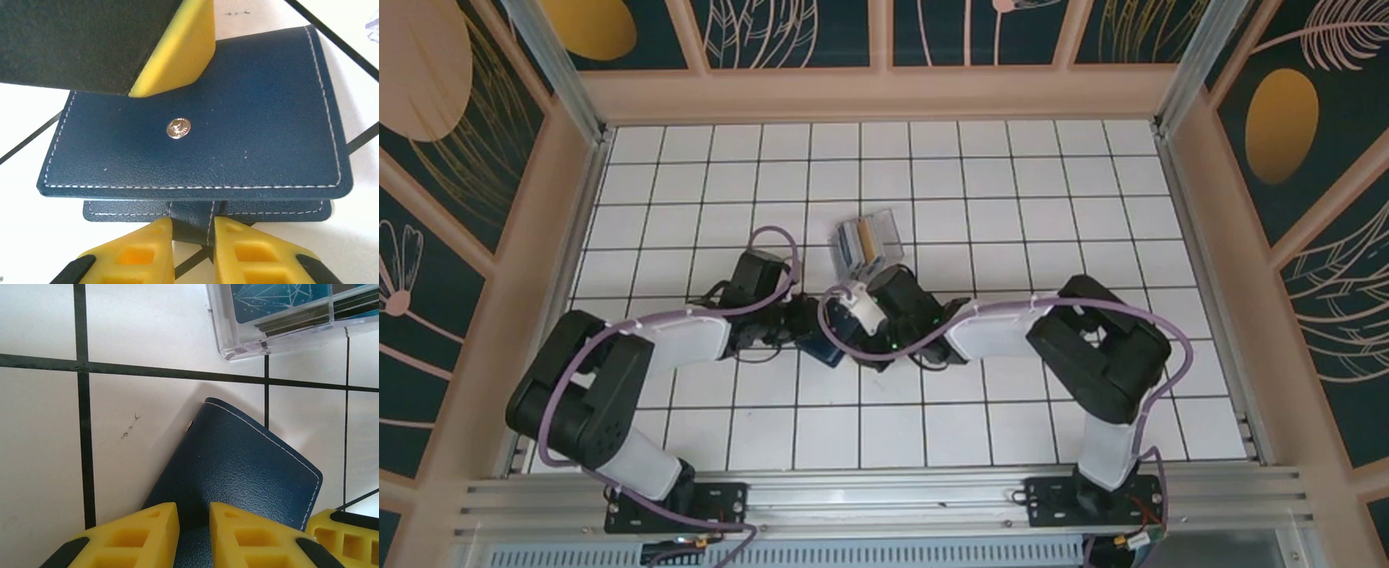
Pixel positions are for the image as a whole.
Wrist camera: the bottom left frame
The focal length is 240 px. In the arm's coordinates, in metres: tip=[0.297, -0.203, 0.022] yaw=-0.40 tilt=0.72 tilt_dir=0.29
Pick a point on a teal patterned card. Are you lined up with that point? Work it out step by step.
Teal patterned card: pixel (279, 299)
Spot straight below the gripper: (191, 512)
Gap right in the picture ≈ 0.036 m
Gap up in the picture ≈ 0.089 m
Picture right, in the arm's axes = (cos(yaw), sin(yaw)) = (cos(-0.40), sin(-0.40)) = (0.921, -0.389)
Picture up, in the arm's axes = (-sin(yaw), cos(yaw)) = (0.389, 0.921)
Move = gap right × picture right + gap up × picture up = 0.036 × (0.921, -0.389) + 0.089 × (0.389, 0.921) = (0.068, 0.068) m
Target = tip + move = (0.297, -0.203) + (0.068, 0.068) = (0.365, -0.135) m
Distance to move = √(0.068² + 0.068²) = 0.096 m
Lined up (within 0.02 m)? 0.096 ≥ 0.02, so no
